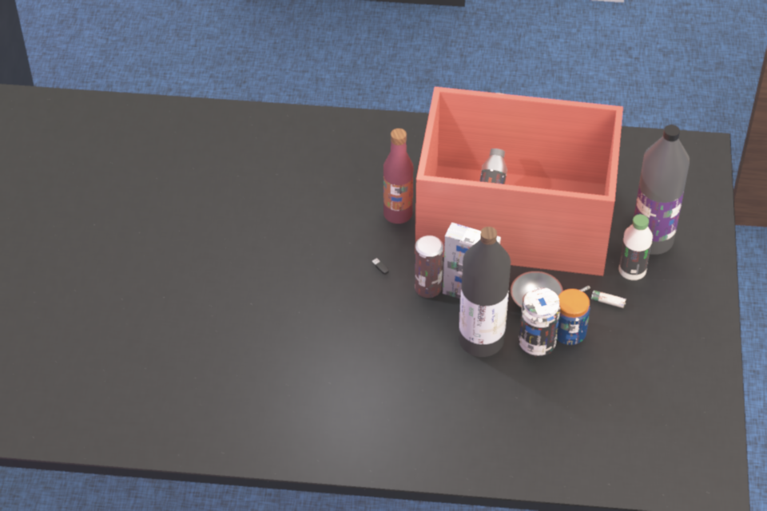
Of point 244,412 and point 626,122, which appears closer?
point 244,412

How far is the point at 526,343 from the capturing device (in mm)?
3184

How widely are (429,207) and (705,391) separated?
0.636m

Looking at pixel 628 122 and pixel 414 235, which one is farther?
pixel 628 122

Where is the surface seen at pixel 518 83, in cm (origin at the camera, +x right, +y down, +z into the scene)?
(40.8, -51.8, 502.3)

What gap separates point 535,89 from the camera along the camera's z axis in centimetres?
500.5

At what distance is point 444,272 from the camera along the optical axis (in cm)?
325.8

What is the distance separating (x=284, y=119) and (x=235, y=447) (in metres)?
0.858

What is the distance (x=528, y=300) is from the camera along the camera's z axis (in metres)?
3.126

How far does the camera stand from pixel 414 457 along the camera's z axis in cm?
305.7

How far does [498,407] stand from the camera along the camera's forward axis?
3129 millimetres

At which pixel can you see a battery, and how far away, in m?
(608, 299), 3.278 m

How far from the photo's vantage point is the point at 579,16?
522.0cm

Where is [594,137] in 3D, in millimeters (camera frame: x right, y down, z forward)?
(429, -240, 3399)

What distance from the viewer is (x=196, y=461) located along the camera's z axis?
3052 mm

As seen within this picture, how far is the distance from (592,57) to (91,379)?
2417 millimetres

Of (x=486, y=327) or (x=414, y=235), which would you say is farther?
(x=414, y=235)

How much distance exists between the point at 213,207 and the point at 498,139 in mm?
605
